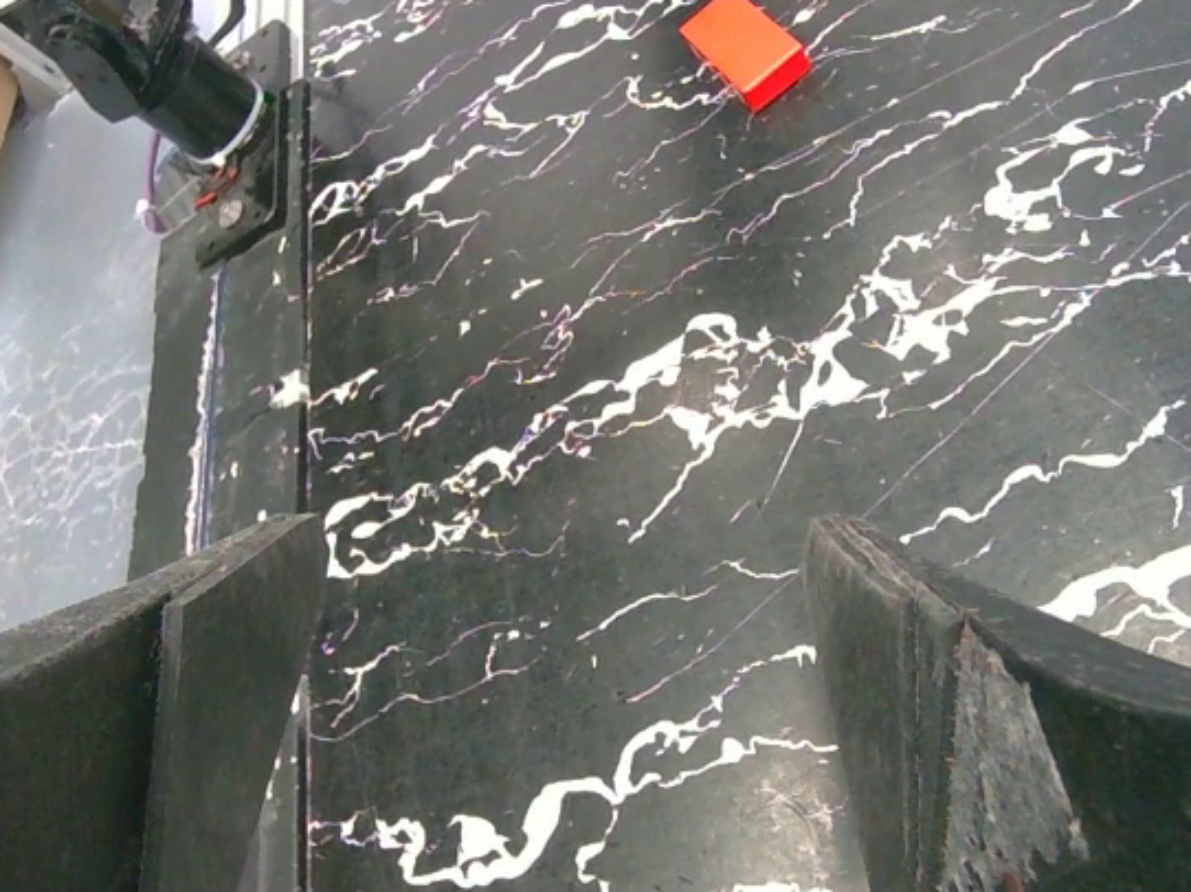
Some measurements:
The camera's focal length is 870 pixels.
- Would the small red block make it through a 0.046 meters-wide passage?
- yep
- Depth estimate for the small red block, please.
- 0.357 meters
